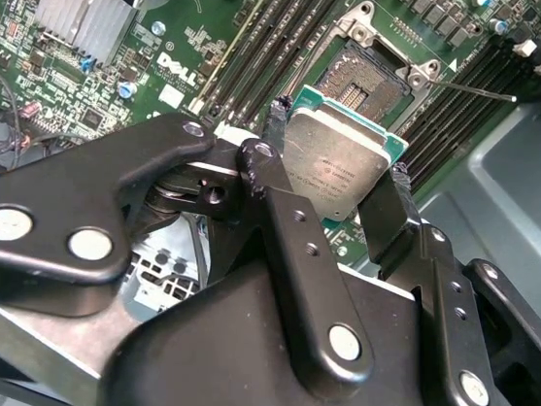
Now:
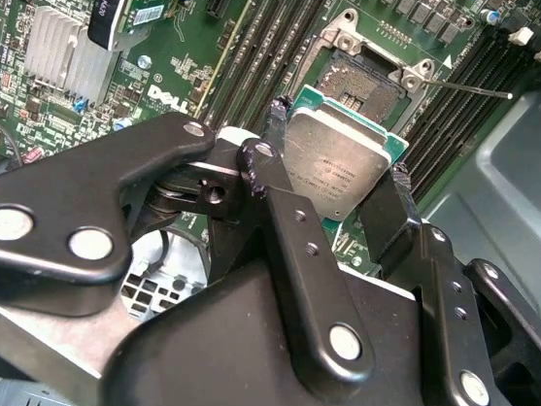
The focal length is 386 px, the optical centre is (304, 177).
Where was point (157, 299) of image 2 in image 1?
[140, 271]
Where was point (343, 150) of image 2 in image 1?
moved
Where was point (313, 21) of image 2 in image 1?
[330, 9]
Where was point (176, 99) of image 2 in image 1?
[185, 70]
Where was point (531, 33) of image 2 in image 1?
[535, 46]
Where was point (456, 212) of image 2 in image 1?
[446, 210]
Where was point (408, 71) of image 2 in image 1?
[415, 69]
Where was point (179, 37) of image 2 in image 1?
[196, 7]
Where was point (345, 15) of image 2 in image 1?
[362, 7]
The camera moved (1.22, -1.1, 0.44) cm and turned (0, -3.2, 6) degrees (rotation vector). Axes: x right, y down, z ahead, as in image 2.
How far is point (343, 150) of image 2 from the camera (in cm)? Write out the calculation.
Match in image 1: it moved, so can't triangulate
Estimated depth ≈ 13.9 cm
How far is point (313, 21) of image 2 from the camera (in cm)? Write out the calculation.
Match in image 1: (330, 9)
Lens distortion: small
With the camera's turn undone = (330, 9) rotated by (0, 3.2, -6) degrees = (334, 5)
Disparity in x = 334 − 313 = 21 px
Pixels from centre = 334 − 304 = 30 px
Depth = (focal length × move right − pixels from centre × move ahead) / disparity = (386 × 1.22 − 30 × 0.44) / 21 = (470.92 − 13.2) / 21 = 457.72 / 21 = 21.8 cm
